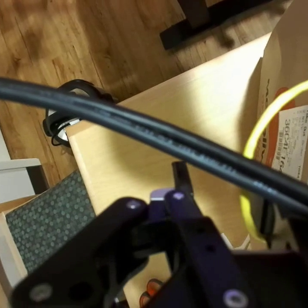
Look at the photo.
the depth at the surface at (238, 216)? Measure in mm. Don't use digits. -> five hundred seventy-seven millimetres
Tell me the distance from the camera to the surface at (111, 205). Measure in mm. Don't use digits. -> one hundred twenty-one millimetres
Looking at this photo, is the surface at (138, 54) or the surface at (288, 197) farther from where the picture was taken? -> the surface at (138, 54)
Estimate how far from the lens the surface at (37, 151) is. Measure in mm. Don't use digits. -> one thousand five hundred eighty-six millimetres
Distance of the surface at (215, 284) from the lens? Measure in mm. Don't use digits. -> seventy-three millimetres
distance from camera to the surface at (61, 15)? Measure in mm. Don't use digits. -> one thousand five hundred forty millimetres
